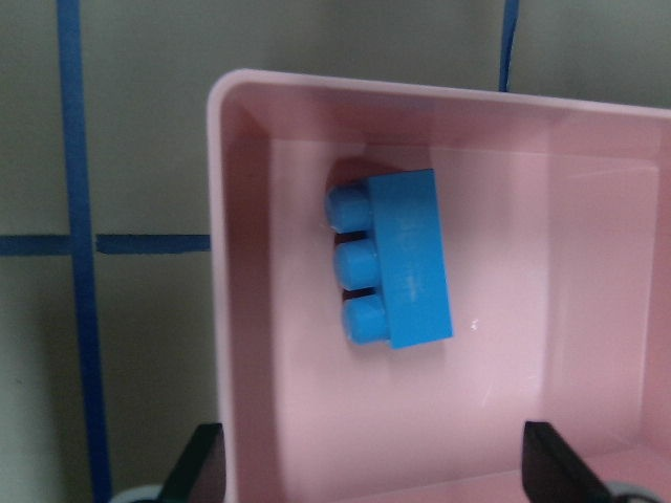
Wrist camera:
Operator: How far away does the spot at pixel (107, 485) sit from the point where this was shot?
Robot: 266 millimetres
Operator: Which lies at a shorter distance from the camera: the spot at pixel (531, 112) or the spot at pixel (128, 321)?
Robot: The spot at pixel (531, 112)
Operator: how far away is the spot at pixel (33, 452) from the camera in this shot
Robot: 254 millimetres
